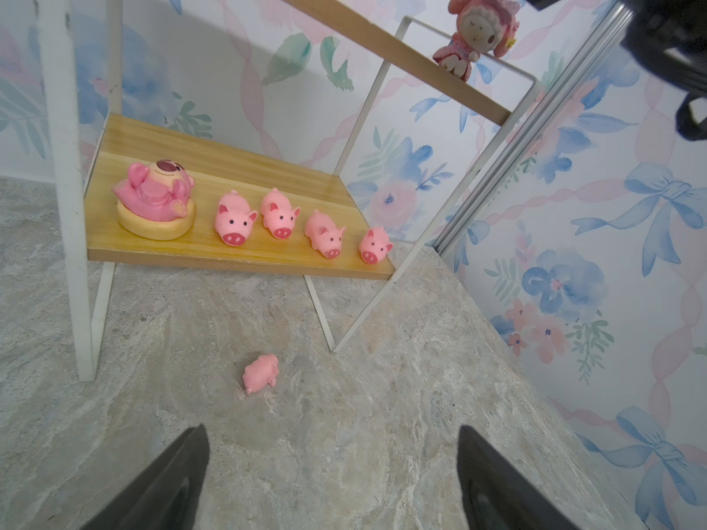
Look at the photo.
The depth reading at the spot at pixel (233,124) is 47.4 cm.
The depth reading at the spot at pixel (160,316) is 34.0 cm.
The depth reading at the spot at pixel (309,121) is 52.6 cm.
